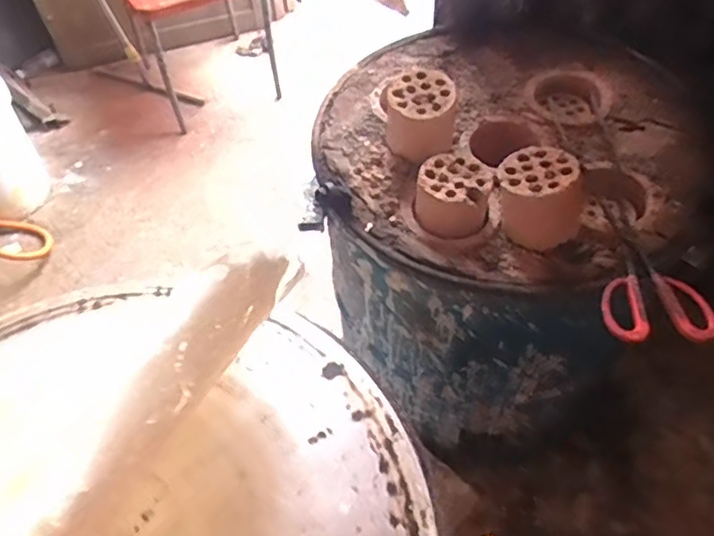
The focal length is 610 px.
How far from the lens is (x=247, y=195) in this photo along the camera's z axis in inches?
73.04

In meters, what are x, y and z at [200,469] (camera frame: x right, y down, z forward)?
(-0.151, 0.194, 0.585)

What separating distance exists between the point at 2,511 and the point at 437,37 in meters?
0.941

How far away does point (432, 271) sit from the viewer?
0.763 metres

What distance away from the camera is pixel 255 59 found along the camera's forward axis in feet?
7.455

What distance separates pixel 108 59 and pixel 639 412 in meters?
1.999

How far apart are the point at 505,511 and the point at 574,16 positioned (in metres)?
0.959

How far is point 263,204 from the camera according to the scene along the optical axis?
182.5cm

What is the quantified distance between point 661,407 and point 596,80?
2.635 ft

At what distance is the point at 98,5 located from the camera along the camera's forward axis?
1951mm

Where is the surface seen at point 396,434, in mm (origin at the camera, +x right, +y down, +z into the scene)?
(40, 168, 617)

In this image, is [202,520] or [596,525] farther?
[596,525]

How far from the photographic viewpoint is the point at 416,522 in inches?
22.25

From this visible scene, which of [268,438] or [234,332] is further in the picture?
[268,438]

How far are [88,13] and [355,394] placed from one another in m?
1.875

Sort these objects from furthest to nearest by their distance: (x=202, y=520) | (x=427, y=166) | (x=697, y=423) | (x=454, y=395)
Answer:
(x=697, y=423) → (x=454, y=395) → (x=427, y=166) → (x=202, y=520)

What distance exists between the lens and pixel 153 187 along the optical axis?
1841 mm

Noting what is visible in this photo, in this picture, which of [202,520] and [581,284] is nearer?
[202,520]

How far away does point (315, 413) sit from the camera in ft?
2.059

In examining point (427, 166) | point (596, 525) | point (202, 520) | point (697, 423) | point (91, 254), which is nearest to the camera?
point (202, 520)

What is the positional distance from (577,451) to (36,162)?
1.671m

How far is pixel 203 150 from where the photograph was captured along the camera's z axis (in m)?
1.970

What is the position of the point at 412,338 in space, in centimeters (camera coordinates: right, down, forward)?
(8.6, 10.8, 93.2)
